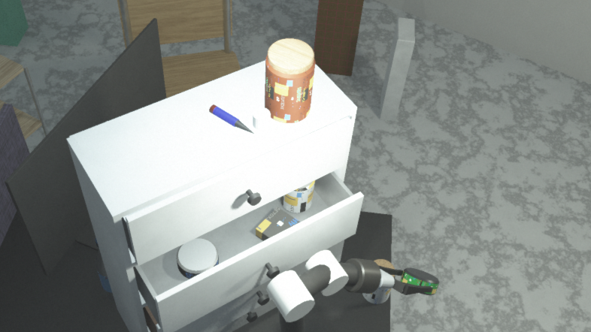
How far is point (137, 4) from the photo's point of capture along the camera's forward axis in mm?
2505

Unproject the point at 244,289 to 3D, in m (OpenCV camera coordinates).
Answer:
(-0.101, 0.247, 1.364)

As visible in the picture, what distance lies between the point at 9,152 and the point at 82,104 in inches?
16.69

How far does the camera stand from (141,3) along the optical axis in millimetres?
2506

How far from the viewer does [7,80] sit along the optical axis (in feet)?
7.080

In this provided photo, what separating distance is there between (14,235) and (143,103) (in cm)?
49.8

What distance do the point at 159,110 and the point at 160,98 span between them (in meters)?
0.579

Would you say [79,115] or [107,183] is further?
[79,115]

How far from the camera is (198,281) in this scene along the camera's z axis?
1.235 meters

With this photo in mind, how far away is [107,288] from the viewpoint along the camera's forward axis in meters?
1.662

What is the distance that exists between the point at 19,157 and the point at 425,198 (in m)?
1.718

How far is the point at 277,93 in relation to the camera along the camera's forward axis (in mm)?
1203

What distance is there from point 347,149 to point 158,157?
39.9 cm

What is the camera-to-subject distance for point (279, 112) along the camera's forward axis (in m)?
1.235

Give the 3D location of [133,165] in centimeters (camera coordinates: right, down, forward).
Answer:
(-27.9, -0.1, 117.8)

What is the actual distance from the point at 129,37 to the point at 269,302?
1364 millimetres

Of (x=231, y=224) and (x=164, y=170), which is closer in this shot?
(x=164, y=170)

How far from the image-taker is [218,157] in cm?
120.1

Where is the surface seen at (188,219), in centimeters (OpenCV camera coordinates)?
(-19.1, 9.6, 121.5)

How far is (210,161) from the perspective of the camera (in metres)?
1.194
